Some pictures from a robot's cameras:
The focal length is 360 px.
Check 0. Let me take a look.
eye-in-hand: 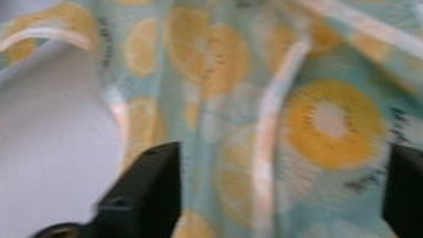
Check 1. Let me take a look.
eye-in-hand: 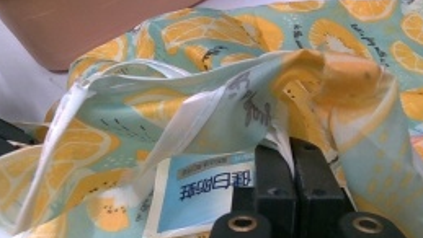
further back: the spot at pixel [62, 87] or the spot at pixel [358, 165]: The spot at pixel [62, 87].
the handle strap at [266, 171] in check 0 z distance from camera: 149 mm.
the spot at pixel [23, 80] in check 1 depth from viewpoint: 307 mm.
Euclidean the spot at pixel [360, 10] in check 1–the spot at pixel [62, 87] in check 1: 238 mm.
